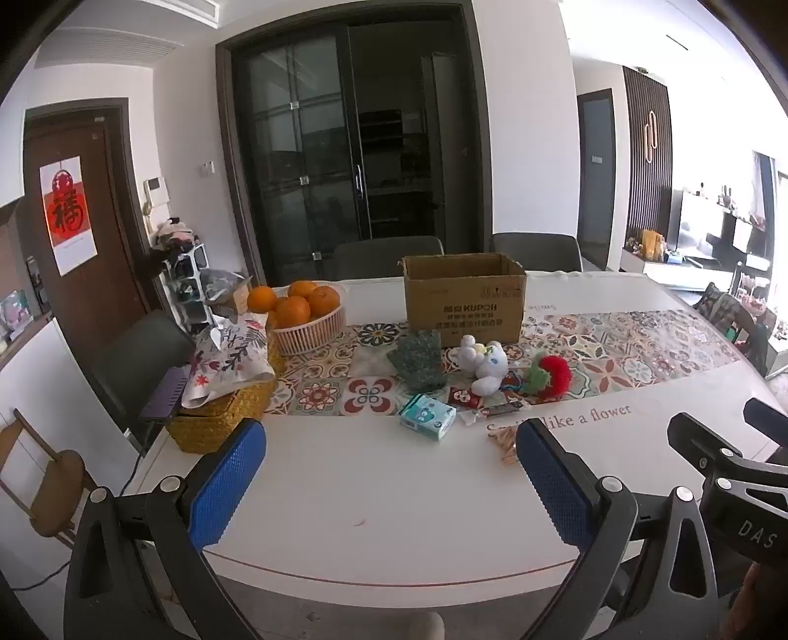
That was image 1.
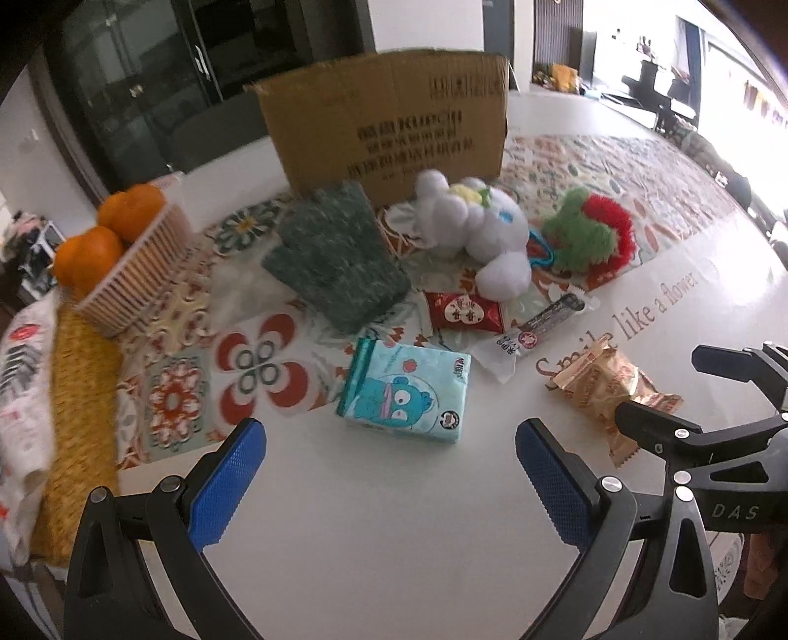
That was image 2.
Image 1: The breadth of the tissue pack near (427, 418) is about 7.5 centimeters.
